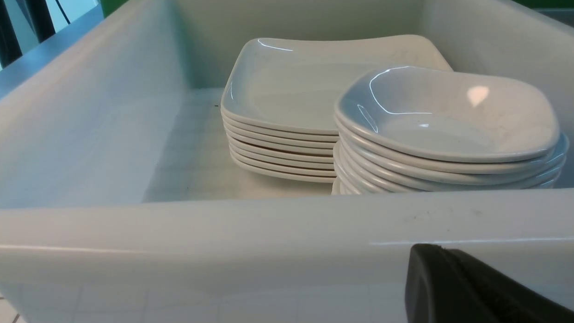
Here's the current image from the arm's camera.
- farther item, the spot at pixel [461, 260] vs the spot at pixel [213, 299]: spot at pixel [213, 299]
- 3D dist the spot at pixel [461, 260] to the spot at pixel [487, 145] (mm): 203
- the spot at pixel [540, 179] / the spot at pixel [213, 299] distance (mm): 177
- the spot at pixel [540, 179] range from camera (mm): 217
- the spot at pixel [341, 125] z distance from camera (mm): 238
- the spot at pixel [218, 207] observed depth (mm): 144
